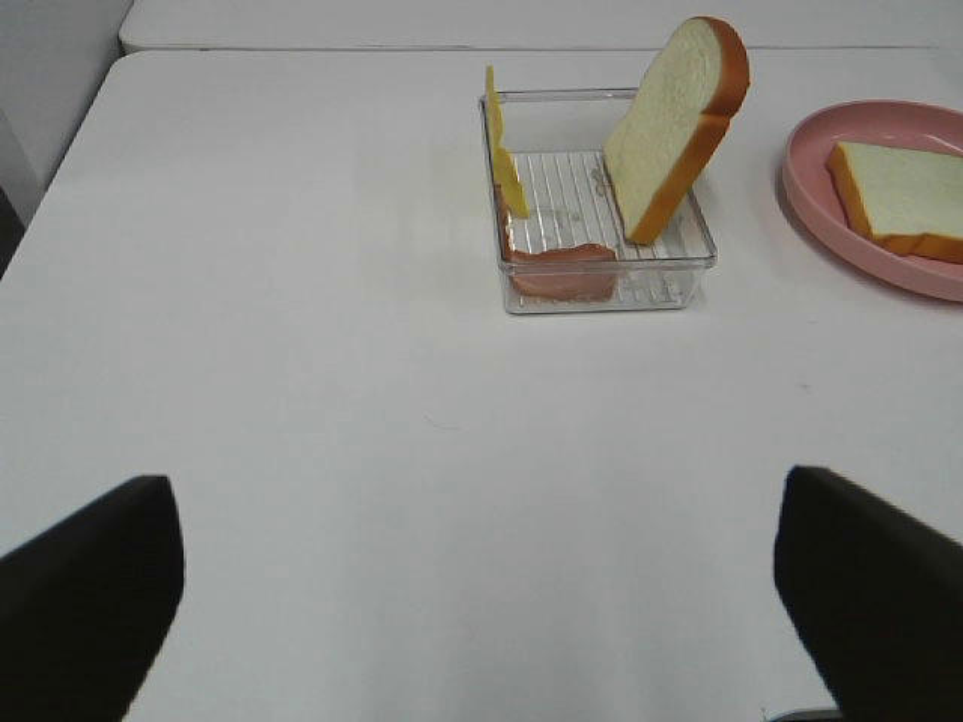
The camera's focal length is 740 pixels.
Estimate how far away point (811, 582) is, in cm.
11.1
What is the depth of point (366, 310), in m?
0.476
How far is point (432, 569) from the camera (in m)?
0.366
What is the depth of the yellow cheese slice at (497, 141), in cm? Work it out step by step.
Physical size ~ 8.7 cm
Endpoints: (486, 95), (516, 216)
Size in the image = sqrt((516 - 486)**2 + (216 - 95)**2) = 125 px
Depth = focal length * physical size / size in the image = 740 * 8.7 / 125 = 51.5 cm
